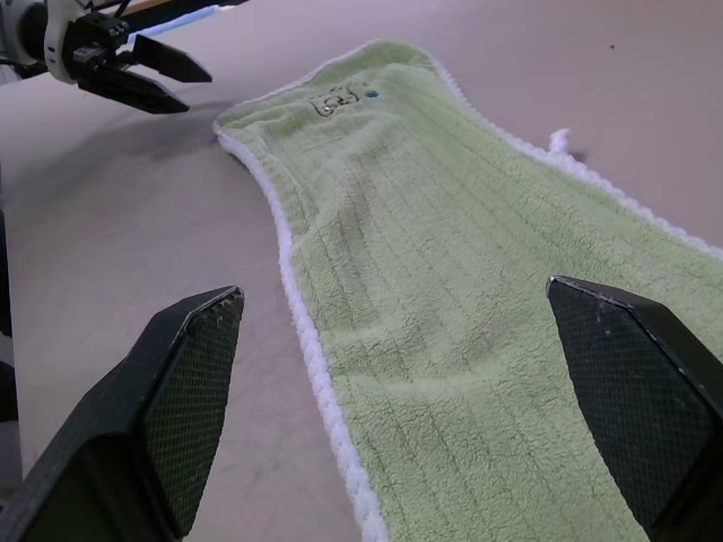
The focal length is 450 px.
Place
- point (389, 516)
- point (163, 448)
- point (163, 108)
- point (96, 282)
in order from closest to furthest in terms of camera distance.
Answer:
point (163, 448) < point (389, 516) < point (96, 282) < point (163, 108)

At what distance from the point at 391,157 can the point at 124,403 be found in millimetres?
252

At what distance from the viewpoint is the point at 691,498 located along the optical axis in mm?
60

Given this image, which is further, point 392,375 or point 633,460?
point 392,375

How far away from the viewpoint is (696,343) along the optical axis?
65 mm

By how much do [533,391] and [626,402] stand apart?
3.69 inches

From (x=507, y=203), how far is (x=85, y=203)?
0.298m

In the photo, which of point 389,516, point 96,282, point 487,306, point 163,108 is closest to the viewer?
point 389,516

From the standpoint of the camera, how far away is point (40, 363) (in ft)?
0.767

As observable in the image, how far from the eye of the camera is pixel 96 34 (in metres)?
0.336

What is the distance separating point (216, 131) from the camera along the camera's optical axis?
0.347 meters

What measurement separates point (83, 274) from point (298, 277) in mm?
151

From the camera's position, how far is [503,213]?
0.229 metres

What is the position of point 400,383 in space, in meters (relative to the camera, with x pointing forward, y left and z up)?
(0.173, -0.017, -0.044)

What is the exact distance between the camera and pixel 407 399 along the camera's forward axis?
0.545ft

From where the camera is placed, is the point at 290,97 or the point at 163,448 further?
the point at 290,97

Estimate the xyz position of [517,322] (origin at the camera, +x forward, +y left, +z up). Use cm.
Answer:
(18.4, -6.7, -2.2)

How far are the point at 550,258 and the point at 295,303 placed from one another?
12.0 centimetres

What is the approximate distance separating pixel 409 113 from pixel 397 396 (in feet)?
0.719

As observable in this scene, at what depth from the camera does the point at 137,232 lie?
0.295 metres

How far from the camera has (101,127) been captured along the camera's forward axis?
41.2 centimetres

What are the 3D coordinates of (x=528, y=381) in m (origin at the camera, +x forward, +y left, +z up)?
(0.164, -0.064, -0.041)

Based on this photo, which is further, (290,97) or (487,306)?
(290,97)
